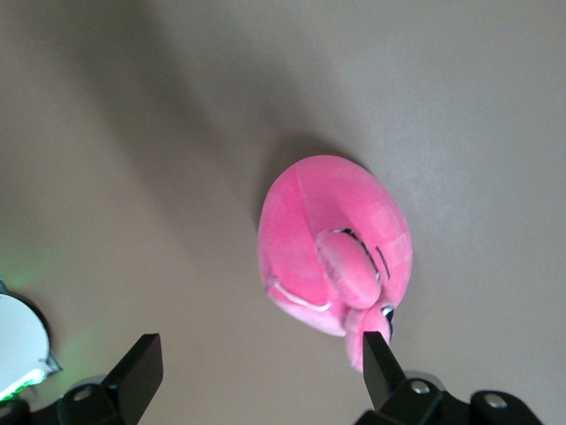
Operator: Distance between the toy at (332, 256) and pixel (500, 68) please
No need to be exact. Tell me briefly.
Robot: 28 cm or so.
Operator: Roughly how far is pixel (401, 243) from pixel (341, 269) in the actual scene? No need to be exact. Answer in a sentence.
Robot: The distance is about 11 cm.
Operator: Depth of pixel (401, 243) minus depth of the toy at (332, 256)? No need to be exact. Tell me briefly.
Robot: 8 cm more distance.
Operator: Are the camera and pixel (500, 68) more than 21 cm apart? (Y/N)
Robot: Y
